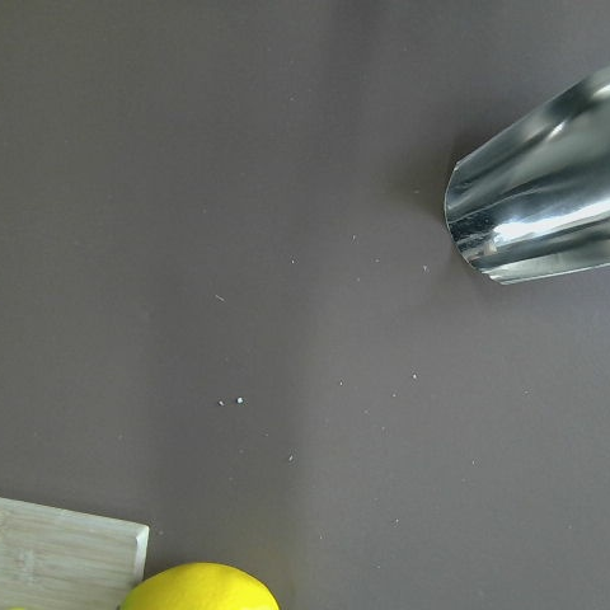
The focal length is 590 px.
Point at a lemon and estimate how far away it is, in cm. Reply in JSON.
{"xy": [189, 585], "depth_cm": 31.7}
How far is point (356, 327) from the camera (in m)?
0.34
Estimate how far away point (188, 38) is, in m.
0.33
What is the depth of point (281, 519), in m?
0.35
